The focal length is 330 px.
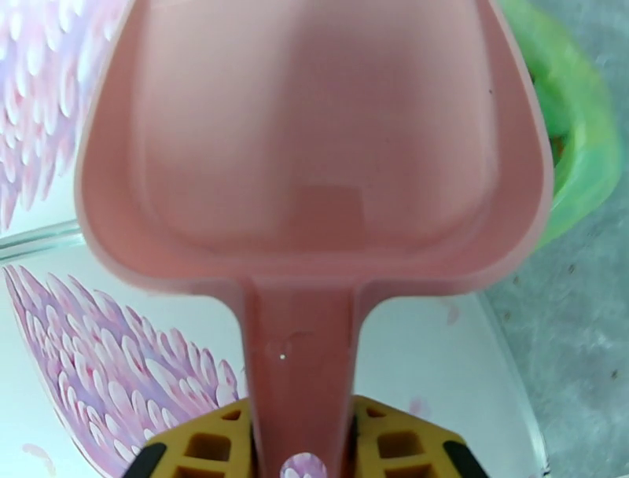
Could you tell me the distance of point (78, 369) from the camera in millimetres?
360

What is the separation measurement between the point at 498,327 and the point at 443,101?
0.484m

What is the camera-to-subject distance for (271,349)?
6.8 cm

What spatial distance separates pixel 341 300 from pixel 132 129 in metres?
0.097

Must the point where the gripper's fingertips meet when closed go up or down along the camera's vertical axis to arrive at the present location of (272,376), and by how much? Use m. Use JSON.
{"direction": "up", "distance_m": 0.020}

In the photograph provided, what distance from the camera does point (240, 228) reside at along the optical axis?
10.7cm

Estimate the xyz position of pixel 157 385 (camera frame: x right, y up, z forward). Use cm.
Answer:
(-20.4, -19.0, 38.6)

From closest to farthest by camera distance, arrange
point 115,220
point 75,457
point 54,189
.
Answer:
point 115,220, point 75,457, point 54,189

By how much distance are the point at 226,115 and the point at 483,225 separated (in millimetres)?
93

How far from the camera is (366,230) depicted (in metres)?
0.106

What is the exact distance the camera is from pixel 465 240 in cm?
9.8

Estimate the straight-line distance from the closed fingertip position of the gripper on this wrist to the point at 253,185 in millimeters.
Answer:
73

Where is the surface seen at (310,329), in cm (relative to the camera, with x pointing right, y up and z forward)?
(0.1, -1.8, 6.9)

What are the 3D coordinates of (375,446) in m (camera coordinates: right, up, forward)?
(0.016, -0.047, 0.066)

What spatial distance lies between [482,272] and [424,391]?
1.533 ft

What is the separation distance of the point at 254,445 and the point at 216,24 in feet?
0.464

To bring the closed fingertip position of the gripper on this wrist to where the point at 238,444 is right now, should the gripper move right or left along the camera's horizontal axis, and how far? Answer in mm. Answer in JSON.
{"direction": "left", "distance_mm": 18}

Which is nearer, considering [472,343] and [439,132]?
[439,132]

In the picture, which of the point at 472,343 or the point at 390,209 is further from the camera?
the point at 472,343

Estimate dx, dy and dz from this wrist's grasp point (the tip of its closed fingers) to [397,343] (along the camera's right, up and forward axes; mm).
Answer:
(140, -105, 401)

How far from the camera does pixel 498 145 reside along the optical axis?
0.094 metres

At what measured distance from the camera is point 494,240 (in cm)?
8.2

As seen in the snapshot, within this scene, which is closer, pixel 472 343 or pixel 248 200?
pixel 248 200

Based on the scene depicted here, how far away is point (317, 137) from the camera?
10.4cm

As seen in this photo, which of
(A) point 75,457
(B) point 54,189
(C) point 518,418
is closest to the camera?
(A) point 75,457

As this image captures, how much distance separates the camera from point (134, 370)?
387 millimetres

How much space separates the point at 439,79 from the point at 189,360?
0.437 m
